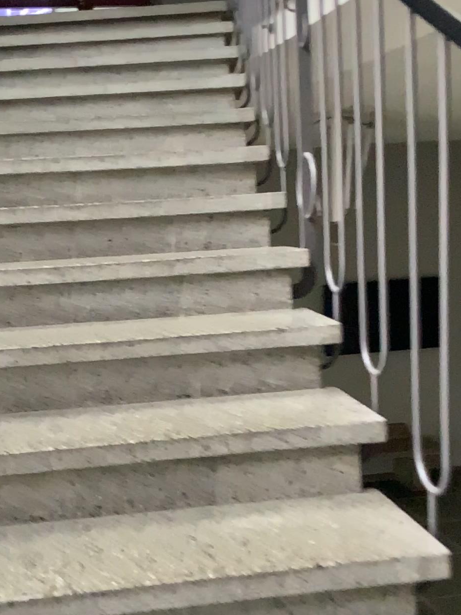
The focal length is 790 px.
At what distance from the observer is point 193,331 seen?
1962 millimetres

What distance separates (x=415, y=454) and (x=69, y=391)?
79cm

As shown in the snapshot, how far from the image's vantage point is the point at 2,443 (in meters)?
1.54

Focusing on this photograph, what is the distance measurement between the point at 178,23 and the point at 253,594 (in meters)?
3.27

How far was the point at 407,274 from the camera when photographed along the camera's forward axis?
1.56m

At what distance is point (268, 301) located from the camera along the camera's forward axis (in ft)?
7.10

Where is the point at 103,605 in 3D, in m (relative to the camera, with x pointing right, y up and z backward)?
(-0.21, -0.49, -1.26)

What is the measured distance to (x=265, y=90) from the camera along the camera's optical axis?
2.87m

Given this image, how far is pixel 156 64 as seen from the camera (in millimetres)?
3476

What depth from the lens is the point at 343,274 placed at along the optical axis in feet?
6.26

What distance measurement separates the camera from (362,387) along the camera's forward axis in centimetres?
188

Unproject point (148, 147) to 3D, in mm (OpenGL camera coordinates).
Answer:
(-284, 553, -2777)

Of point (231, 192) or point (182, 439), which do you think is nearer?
point (182, 439)

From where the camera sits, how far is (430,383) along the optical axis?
150 cm

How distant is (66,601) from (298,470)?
1.89 feet

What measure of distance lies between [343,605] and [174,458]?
43cm

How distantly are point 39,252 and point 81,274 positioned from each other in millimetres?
213

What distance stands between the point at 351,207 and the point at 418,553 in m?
0.83

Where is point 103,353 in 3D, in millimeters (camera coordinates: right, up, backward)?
(-298, -109, -1852)
